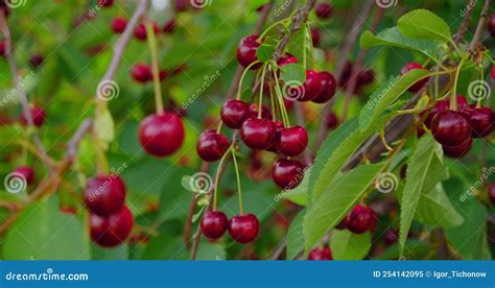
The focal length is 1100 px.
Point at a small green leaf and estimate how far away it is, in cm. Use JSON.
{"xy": [424, 26], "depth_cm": 50.2}
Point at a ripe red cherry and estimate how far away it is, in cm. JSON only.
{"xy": [161, 134], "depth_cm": 53.0}
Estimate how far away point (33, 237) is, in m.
0.50
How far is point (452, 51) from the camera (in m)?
0.55
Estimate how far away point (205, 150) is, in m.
0.51
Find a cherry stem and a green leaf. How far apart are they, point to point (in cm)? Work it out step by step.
Cherry stem: at (155, 67), depth ~ 52.6 cm
Green leaf: at (416, 182), depth ~ 48.2 cm
Difference in the image plane ~ 13.0 cm
Depth difference = 52.6 - 48.2 = 4.4 cm
Total distance = sqrt(difference in the image plane**2 + depth difference**2) = sqrt(13.0**2 + 4.4**2) = 13.7 cm
